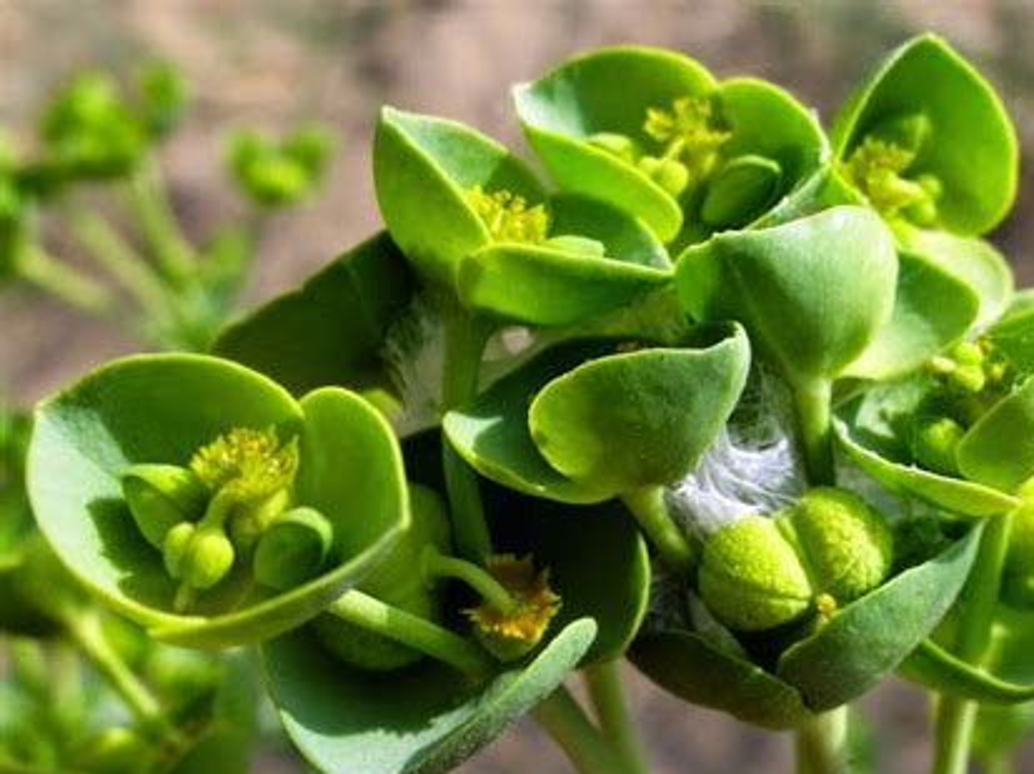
(1) How far from the camera would you say the green seed capsule seen at column 842, row 542 is? Report lengths in mm. A rough figure will do. Format: JSON
Solution: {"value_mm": 93}
(2) Distance of the green seed capsule seen at column 842, row 542 relative to the cup-shaped bract seen at column 176, row 434? Report lengths in mm. A rough figure will do. Format: JSON
Solution: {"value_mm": 23}
(3) What's the depth to the cup-shaped bract seen at column 176, row 434? Report lengths in mm. A rough figure will do. Format: JSON
Solution: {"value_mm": 94}
(4) What's the distance from my viewpoint to the surface at column 486, row 271? Report lengths in mm. A rough figure will do. Format: JSON
Solution: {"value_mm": 91}
(5) From the camera, how far is the surface at column 557, row 715? Report lengths in mm. A rough figure will do. Format: JSON
Solution: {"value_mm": 99}
(6) please estimate depth for the surface at column 582, row 532
Report lengths in mm. A rough figure will do. Format: JSON
Solution: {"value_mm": 96}
